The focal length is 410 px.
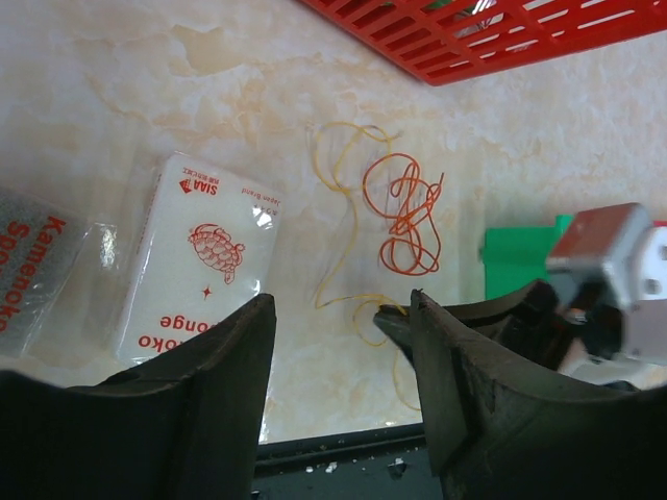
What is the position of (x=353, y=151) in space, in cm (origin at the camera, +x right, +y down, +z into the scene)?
(1.1, -7.4, 30.5)

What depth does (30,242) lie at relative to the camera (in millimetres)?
193

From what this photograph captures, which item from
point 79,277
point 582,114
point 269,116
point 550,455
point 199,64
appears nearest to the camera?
point 550,455

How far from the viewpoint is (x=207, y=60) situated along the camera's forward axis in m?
0.25

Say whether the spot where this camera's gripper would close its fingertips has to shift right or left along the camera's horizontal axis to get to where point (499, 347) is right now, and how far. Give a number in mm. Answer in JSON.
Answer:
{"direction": "right", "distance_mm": 36}

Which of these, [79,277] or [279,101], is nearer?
[79,277]

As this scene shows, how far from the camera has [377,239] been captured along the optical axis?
317 millimetres

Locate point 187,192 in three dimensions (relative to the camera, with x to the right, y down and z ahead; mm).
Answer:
(-79, -30, 211)

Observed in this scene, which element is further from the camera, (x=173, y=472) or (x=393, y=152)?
(x=393, y=152)

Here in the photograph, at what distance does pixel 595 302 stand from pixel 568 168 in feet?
1.28

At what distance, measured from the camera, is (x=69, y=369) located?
8.18 inches

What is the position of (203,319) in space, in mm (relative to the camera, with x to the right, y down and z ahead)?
(-72, 37, 217)

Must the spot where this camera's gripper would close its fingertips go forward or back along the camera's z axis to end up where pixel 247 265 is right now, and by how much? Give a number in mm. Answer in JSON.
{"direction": "forward", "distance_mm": 81}

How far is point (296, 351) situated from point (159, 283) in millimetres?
110

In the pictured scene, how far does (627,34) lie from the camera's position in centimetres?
21.9

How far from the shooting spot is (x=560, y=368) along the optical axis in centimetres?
17.3

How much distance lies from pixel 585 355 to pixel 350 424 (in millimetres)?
184

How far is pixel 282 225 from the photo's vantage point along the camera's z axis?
273 mm

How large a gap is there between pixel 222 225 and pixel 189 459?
0.17 meters

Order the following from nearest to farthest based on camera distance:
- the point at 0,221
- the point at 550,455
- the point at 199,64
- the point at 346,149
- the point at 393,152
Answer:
the point at 550,455 < the point at 0,221 < the point at 199,64 < the point at 346,149 < the point at 393,152

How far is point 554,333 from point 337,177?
0.17m

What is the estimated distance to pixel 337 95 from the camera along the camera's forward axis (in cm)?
29.6

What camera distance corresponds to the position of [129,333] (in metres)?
0.20

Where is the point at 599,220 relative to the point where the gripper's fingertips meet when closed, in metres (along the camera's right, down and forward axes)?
(0.101, -0.031, 0.008)

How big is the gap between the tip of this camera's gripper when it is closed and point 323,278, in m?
0.14

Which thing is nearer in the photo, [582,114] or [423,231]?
[423,231]

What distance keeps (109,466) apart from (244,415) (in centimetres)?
5.5
